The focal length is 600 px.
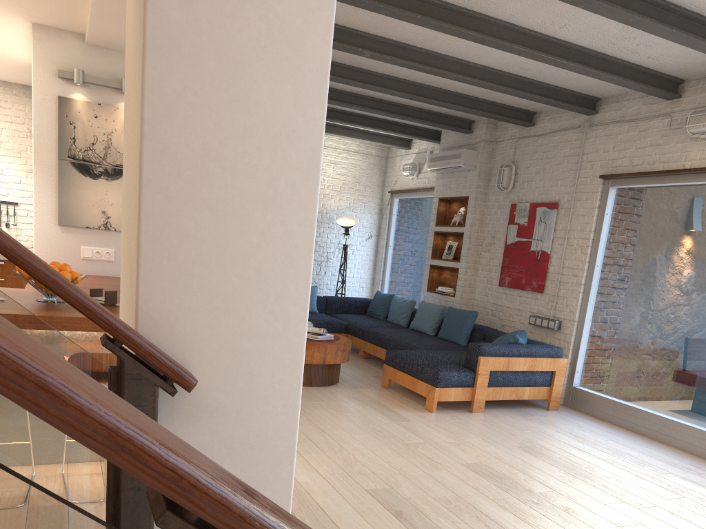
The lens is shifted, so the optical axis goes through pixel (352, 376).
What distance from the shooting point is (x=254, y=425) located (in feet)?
5.42

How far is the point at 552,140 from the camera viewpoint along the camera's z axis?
6397mm

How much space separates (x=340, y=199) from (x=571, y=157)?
4166 mm

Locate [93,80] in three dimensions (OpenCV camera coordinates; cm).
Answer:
(-208, -238, 483)

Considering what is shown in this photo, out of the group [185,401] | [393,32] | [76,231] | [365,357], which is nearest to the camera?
[185,401]

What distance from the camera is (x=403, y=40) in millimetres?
4806

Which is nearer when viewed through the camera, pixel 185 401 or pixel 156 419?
pixel 156 419

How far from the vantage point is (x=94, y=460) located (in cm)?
143

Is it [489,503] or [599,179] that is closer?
[489,503]

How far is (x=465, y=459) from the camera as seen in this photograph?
4.29 metres

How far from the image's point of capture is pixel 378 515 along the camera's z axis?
3233 millimetres

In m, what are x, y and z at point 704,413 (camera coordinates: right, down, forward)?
(2.91, 0.31, 4.98)

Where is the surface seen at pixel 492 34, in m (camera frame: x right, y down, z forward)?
(0.99, -2.41, 4.24)

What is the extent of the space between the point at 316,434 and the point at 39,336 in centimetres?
322

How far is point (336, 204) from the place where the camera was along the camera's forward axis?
31.1 ft

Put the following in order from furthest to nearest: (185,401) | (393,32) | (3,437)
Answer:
(393,32)
(185,401)
(3,437)

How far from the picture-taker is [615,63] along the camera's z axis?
473cm

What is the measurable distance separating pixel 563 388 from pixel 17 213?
260 inches

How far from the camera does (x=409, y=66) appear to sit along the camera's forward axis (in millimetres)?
4995

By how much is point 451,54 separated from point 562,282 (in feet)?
8.26

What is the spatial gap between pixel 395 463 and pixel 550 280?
3402 mm

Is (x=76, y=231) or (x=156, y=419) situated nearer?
(x=156, y=419)

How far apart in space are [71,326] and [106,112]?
9.34ft
